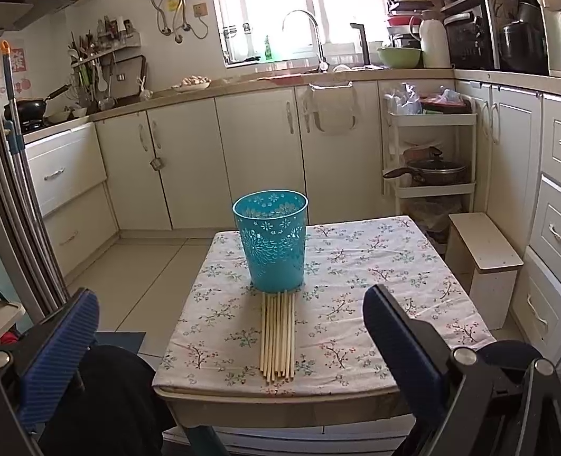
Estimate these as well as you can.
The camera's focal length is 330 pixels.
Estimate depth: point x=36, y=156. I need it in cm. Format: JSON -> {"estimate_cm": 107.8}
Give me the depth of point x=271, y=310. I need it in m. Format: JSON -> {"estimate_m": 0.539}
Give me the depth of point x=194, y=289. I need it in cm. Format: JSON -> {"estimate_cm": 61.0}
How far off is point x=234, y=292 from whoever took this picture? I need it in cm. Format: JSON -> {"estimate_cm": 59.6}
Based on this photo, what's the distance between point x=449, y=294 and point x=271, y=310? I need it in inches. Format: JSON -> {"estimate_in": 12.2}
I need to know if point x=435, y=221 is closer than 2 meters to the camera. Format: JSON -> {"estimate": true}
